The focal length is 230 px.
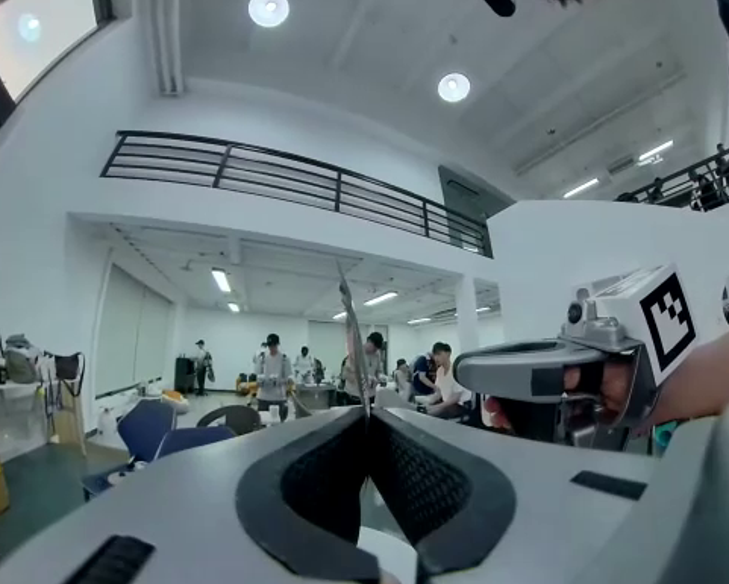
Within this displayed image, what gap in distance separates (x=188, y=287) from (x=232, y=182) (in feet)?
15.152

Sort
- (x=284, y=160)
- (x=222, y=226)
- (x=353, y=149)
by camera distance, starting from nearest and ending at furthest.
(x=222, y=226) → (x=284, y=160) → (x=353, y=149)

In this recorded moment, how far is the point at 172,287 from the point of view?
5.467 m

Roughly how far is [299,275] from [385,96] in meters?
4.428

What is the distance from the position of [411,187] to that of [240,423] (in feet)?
15.911

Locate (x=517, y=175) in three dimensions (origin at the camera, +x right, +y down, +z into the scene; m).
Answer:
(5.175, -3.982, 6.404)

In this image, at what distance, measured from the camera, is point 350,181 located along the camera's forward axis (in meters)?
3.703

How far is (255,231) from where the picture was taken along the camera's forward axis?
8.476 ft

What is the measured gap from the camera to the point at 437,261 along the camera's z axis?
3795 millimetres

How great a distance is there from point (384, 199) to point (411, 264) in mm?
1358

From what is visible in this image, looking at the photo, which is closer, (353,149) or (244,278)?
(353,149)

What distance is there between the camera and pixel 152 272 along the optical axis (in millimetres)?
4192

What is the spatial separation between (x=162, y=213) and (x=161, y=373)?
21.281 ft

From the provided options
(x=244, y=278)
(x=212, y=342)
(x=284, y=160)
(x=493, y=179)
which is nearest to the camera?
(x=284, y=160)

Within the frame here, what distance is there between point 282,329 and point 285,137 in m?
6.640

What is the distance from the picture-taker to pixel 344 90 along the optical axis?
3.761 meters

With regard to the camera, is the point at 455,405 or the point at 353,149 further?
the point at 353,149

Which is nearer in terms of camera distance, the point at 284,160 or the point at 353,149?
the point at 284,160

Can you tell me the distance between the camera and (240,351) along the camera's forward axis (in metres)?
7.518

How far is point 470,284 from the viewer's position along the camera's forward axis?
4.094 meters

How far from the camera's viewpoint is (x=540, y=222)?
146.56 inches

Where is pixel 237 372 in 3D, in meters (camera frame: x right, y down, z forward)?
(-4.595, 2.892, 7.344)

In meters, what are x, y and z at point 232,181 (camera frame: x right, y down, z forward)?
(-1.846, -1.560, 2.767)
